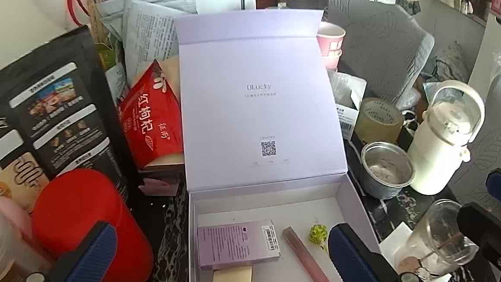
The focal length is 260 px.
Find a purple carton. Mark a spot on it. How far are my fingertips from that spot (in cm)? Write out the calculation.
Where the fingertips would meet: pixel (219, 216), depth ≈ 13.1 cm
Purple carton: pixel (234, 243), depth ≈ 28.1 cm
Forward = object depth − fingertip depth = 28.1 − 13.1 = 15.0 cm
Right of the fingertips ≈ 1.6 cm
Down from the fingertips ≈ 7.2 cm
Straight-line distance = √(forward² + right² + down²) = √(15.0² + 1.6² + 7.2²) = 16.7 cm
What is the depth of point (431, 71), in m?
1.41
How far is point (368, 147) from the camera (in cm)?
37.6
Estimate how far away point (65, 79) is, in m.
0.25
